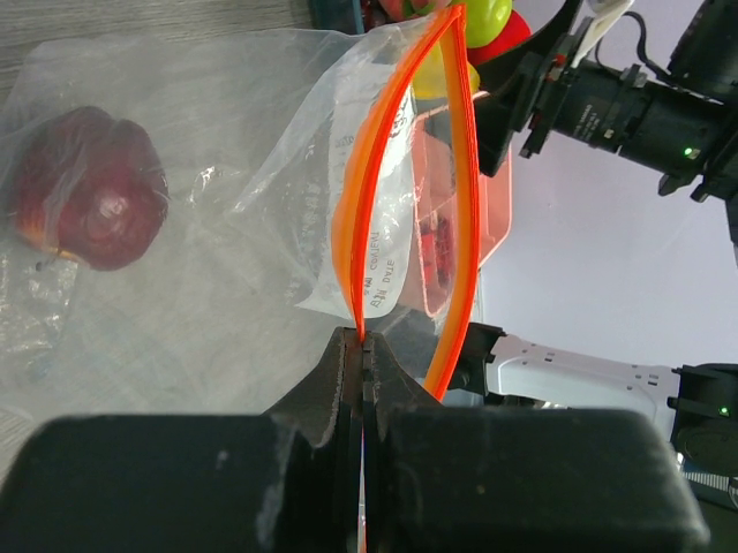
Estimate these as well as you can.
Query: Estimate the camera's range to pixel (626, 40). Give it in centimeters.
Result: 58.4
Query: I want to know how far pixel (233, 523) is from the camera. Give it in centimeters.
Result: 2.9
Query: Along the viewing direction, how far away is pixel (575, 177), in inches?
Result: 27.8
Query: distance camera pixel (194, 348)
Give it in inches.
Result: 14.7
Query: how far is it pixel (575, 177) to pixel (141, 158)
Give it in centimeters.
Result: 62.8
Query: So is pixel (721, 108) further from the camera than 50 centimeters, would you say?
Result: no
